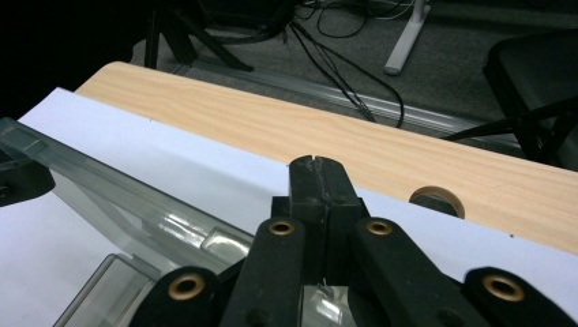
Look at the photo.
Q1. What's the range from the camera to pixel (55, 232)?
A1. around 30.5 centimeters

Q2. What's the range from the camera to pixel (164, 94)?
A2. around 43.7 centimeters

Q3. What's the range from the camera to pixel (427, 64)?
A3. around 128.1 centimeters

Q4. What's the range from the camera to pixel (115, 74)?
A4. around 48.7 centimeters

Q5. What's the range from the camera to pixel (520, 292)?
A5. around 5.4 centimeters

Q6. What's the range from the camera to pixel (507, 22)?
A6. around 135.2 centimeters

